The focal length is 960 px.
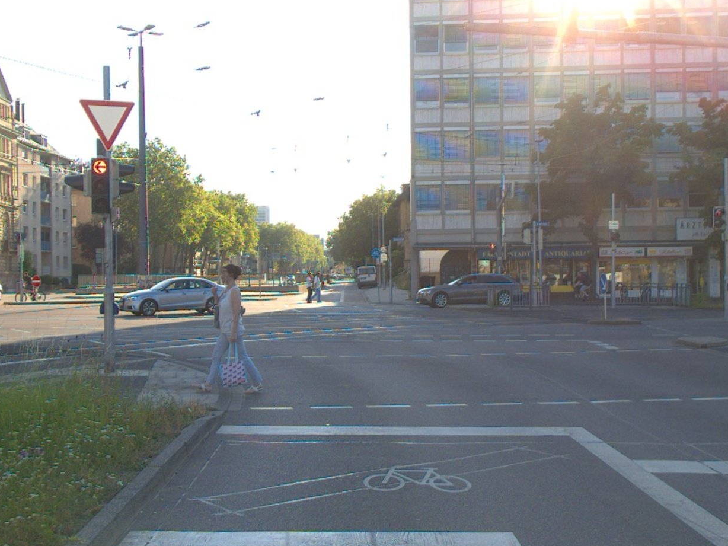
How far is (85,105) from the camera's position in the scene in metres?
14.4

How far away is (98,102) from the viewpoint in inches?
571

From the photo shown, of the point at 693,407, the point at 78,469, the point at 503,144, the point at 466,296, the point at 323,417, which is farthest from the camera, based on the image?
the point at 503,144

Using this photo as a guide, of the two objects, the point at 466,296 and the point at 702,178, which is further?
the point at 702,178

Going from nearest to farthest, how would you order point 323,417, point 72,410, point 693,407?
1. point 72,410
2. point 323,417
3. point 693,407

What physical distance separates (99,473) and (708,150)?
5005 centimetres

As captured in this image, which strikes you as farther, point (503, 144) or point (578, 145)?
point (503, 144)

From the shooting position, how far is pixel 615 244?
5625cm

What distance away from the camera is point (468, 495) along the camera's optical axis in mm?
6678

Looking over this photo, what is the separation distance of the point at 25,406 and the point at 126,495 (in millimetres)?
2153

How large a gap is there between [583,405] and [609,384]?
2277 mm

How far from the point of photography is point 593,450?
8358mm

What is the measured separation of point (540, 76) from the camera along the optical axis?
2274 inches

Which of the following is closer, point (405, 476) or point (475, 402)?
point (405, 476)

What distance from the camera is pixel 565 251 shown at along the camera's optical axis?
184 ft

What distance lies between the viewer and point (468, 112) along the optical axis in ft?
191

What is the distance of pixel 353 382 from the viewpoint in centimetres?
1333

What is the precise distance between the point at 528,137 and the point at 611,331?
116ft

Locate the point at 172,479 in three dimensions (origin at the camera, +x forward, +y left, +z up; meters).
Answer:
(7.05, 1.41, -1.45)

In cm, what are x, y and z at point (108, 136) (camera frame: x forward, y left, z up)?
(1453, 389, 197)

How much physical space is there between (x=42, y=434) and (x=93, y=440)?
927 millimetres

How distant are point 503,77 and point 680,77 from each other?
10.5 m

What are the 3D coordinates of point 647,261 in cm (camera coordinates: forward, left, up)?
(5738, -1700, 69)
